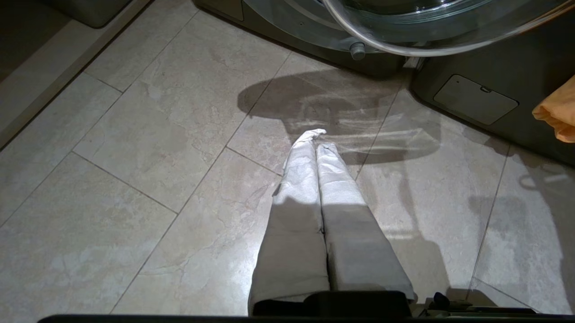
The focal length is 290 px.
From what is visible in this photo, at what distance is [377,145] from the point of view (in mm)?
807

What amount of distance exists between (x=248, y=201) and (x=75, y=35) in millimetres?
730

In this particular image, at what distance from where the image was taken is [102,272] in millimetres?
652

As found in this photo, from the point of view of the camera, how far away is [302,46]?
2.881ft

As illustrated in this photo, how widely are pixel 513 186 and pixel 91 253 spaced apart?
1.07 m

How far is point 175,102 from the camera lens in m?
0.83

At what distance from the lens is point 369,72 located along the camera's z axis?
0.86 metres

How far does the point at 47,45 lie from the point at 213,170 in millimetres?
635

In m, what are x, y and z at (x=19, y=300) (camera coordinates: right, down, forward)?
(-0.593, 0.301, 0.628)

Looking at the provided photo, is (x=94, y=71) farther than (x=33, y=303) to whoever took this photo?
Yes

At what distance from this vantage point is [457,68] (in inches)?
27.04

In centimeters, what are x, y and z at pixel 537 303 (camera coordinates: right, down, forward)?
(56.9, 32.2, 66.1)

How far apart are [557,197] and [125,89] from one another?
48.12 inches

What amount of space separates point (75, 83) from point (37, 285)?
1.790 ft

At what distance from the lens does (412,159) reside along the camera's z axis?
0.79 metres

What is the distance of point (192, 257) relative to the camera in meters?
0.67

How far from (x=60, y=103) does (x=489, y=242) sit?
1.20 meters

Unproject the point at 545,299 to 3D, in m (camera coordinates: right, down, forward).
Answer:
(0.589, 0.315, 0.664)

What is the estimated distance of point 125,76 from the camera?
85.1 centimetres
